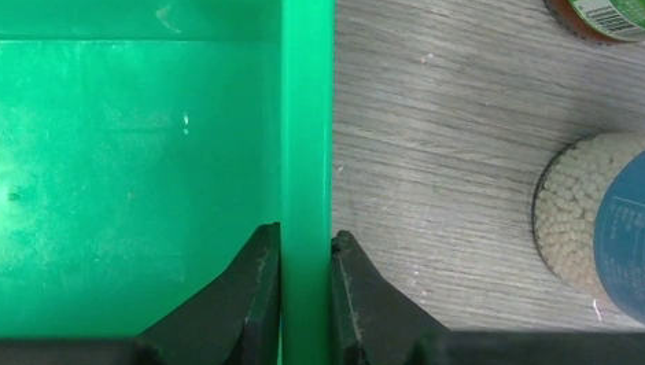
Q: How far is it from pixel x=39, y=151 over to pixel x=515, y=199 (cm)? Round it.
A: 16
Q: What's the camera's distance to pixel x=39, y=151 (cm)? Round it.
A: 18
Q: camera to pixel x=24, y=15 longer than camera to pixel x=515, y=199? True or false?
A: False.
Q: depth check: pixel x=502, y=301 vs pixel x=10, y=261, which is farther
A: pixel x=502, y=301
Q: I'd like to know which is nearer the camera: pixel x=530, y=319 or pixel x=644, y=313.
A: pixel x=644, y=313
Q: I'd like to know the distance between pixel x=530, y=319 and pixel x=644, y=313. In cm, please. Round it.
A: 6
